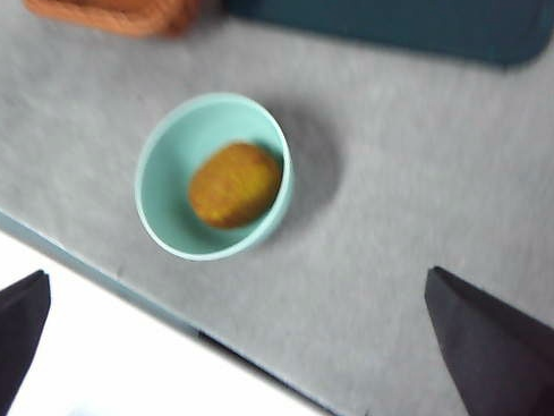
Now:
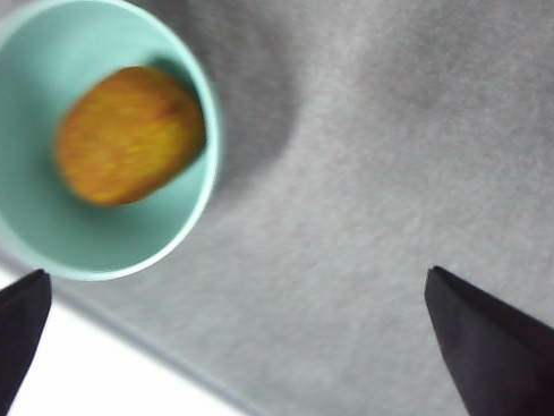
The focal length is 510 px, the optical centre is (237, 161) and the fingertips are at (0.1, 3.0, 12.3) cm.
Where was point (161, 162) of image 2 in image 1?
[254, 191]
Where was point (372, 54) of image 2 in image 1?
[387, 133]
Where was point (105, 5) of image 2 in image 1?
[231, 100]
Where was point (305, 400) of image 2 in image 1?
[362, 388]
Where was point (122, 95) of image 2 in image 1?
[234, 152]
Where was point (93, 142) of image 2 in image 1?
[213, 178]
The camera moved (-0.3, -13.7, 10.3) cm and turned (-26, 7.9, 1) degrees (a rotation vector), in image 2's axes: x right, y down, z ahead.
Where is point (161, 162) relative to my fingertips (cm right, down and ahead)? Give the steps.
Match in image 1: (254, 191)
Lens distortion: small
Without the rotation = (254, 191) rotated by (26, -7.9, -1) degrees = (179, -52)
Parallax in y = -52 - 162 = -214 px
Pixels from centre = -52 - 161 = -213 px
Depth = (focal length * move down - pixels from centre * move ahead) / parallax = (510 * (-13.7) - (-213) * 10.3) / (-214) = (-6987 - (-2193.9)) / (-214) = -4793.1 / (-214) = 22.4 cm
Right of the camera = (x - centre x) * depth / focal length = (161 - 237) * 22.4 / 510 = -3.3 cm
Down from the camera = (y - centre y) * depth / focal length = (162 - 161) * 22.4 / 510 = 0.0 cm
Offset = (right, down, depth) - fingertips = (-3.3, 0.0, 22.4) - (0.1, 3.0, 12.3) = (-3.4, -3.0, 10.1) cm
Between the fingers? no
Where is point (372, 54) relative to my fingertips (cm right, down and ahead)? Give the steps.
Match in image 1: (387, 133)
Lens distortion: small
Without the rotation = (387, 133) rotated by (26, -7.9, -1) degrees = (325, -121)
Parallax in y = -121 - 54 = -175 px
Pixels from centre = -121 - 161 = -282 px
Depth = (focal length * move down - pixels from centre * move ahead) / parallax = (510 * (-13.7) - (-282) * 10.3) / (-175) = (-6987 - (-2904.6)) / (-175) = -4082.4 / (-175) = 23.3 cm
Right of the camera = (x - centre x) * depth / focal length = (372 - 237) * 23.3 / 510 = 6.2 cm
Down from the camera = (y - centre y) * depth / focal length = (54 - 161) * 23.3 / 510 = -4.9 cm
Offset = (right, down, depth) - fingertips = (6.2, -4.9, 23.3) - (0.1, 3.0, 12.3) = (6.1, -7.9, 11.0) cm
Between the fingers? no
